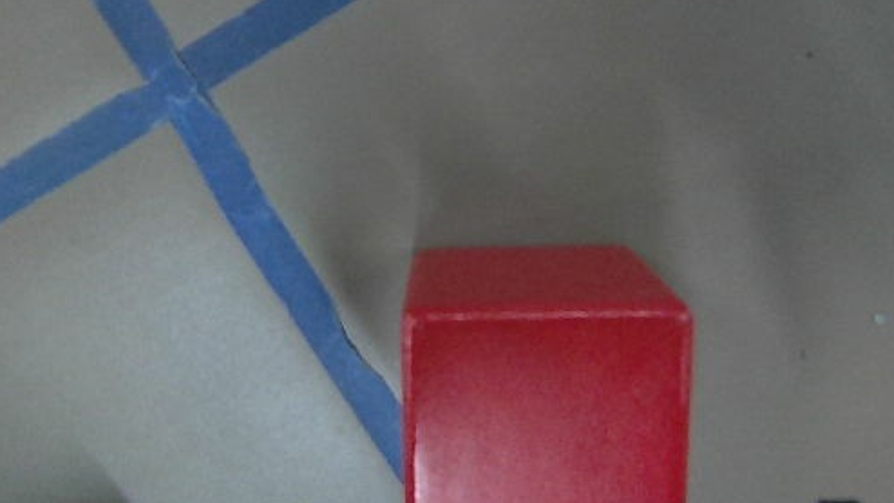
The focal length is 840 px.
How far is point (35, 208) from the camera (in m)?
0.181
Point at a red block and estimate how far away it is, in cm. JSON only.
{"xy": [549, 355], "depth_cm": 14.2}
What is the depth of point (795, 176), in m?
0.187
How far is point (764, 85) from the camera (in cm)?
18.3
